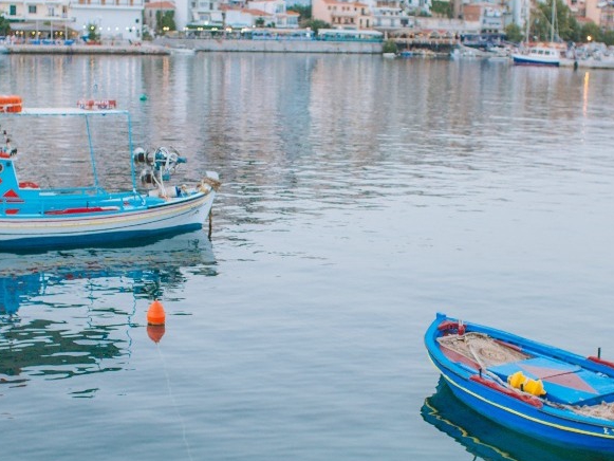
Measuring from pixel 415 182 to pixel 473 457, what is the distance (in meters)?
23.5

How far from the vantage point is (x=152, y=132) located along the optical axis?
51.3m

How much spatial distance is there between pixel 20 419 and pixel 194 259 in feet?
35.3

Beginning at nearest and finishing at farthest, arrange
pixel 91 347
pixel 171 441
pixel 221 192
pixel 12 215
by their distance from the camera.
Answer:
pixel 171 441 < pixel 91 347 < pixel 12 215 < pixel 221 192

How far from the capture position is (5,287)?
22947 millimetres

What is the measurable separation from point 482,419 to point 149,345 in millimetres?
6127

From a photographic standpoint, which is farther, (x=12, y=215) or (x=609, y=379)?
(x=12, y=215)

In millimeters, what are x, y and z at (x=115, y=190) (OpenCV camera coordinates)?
(-5891, -1222, 33645)

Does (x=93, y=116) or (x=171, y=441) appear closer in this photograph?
(x=171, y=441)

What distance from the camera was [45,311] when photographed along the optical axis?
21199 millimetres

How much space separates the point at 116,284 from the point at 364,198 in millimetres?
12793

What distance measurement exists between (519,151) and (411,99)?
28.1 meters

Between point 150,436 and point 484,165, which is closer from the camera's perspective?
point 150,436

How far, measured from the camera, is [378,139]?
5125cm

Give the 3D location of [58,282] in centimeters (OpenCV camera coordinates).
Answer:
(-533, 112, 2339)

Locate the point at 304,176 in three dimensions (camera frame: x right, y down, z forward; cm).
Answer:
(-8, -193, 3915)

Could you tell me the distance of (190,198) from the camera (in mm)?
27589

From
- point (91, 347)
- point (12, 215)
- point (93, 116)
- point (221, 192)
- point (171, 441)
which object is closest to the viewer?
point (171, 441)

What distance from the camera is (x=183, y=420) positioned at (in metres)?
15.8

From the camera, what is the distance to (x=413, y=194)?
35.7 m

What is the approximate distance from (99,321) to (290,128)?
3516 cm

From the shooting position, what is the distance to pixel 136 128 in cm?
5318

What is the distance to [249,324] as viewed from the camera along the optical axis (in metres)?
20.7
